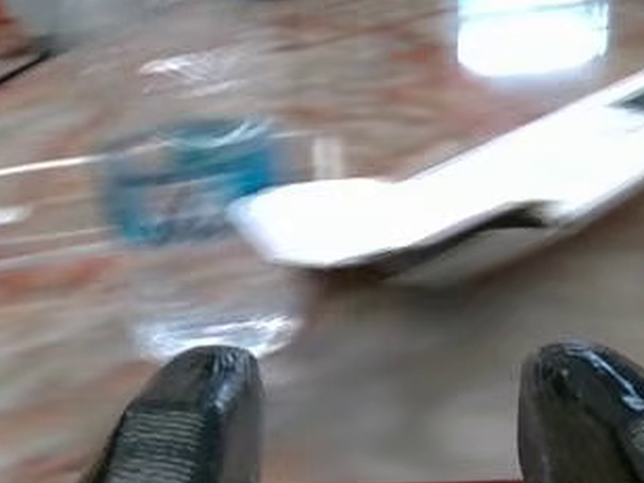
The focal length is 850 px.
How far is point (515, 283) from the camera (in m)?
0.288
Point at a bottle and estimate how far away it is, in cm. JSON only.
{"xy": [153, 26], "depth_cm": 22.8}
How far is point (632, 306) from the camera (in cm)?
26.5
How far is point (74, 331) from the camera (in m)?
0.302
